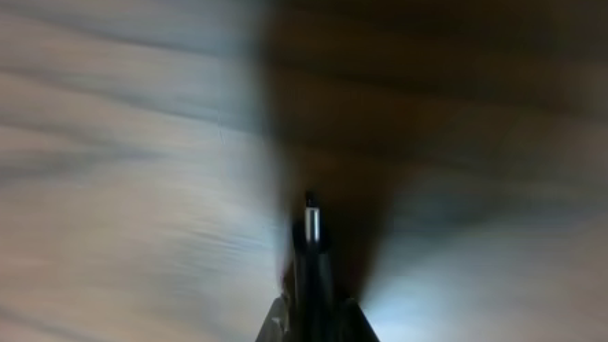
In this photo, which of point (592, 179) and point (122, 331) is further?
point (122, 331)

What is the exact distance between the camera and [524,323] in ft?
0.29

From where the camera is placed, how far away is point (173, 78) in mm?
68

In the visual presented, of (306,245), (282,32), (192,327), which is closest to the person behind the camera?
(282,32)

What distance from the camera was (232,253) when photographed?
3.53 inches

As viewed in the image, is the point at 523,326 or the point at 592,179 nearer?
the point at 592,179

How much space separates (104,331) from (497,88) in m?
0.11

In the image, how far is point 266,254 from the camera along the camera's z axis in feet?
0.29

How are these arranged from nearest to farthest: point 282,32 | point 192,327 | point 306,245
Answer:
point 282,32
point 306,245
point 192,327

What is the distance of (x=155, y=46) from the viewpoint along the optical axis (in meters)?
0.07

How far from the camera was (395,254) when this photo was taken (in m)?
0.08

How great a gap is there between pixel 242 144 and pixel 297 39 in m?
0.02

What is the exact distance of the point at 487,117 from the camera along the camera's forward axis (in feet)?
0.21

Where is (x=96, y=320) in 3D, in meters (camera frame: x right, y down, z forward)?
(-0.054, 0.039, 0.114)

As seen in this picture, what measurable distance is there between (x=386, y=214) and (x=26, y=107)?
6.4 cm

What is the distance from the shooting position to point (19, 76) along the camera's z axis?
72mm

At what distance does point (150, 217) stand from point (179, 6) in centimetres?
4.4

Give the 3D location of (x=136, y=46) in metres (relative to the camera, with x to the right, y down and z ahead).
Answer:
(-0.025, -0.018, 0.065)

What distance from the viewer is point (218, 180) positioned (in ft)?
0.26

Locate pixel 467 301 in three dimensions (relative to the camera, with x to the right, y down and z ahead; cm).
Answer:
(3.2, 2.6, 8.7)

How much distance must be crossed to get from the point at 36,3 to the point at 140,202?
0.124ft

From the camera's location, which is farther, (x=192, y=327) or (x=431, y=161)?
(x=192, y=327)
